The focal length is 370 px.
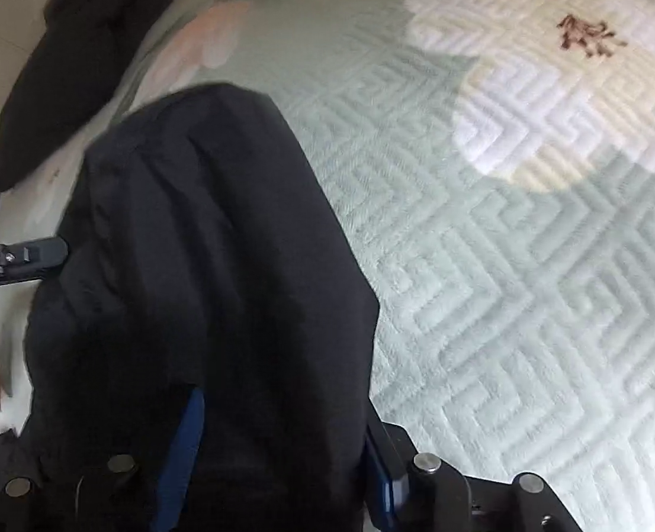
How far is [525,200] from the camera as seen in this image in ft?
0.405

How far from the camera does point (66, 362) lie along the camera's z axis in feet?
0.468

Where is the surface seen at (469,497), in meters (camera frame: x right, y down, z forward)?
(0.033, 0.048, 0.063)

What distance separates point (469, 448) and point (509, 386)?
0.080 ft

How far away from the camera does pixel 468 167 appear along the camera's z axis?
5.43 inches

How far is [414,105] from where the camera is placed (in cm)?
15.8

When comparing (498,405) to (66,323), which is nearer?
(498,405)

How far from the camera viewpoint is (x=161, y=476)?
0.063 meters

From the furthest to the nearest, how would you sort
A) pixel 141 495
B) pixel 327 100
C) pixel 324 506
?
1. pixel 327 100
2. pixel 324 506
3. pixel 141 495

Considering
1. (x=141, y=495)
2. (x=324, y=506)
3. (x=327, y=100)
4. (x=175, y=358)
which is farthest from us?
(x=327, y=100)

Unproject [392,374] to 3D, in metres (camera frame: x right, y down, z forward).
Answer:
(0.024, 0.039, 0.127)

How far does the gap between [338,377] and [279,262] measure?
42mm

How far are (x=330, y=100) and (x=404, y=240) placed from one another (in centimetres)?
9.3

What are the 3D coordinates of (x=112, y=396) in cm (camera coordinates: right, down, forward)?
(-9.2, 5.6, 13.1)

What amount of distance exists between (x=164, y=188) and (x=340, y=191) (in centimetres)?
7.8

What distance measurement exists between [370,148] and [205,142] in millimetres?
74

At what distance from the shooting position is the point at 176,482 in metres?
0.069

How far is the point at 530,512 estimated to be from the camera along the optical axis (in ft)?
0.187

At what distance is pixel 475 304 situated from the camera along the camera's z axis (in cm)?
12.2

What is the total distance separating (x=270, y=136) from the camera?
14.1cm

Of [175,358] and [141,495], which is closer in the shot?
[141,495]

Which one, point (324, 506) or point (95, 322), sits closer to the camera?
point (324, 506)
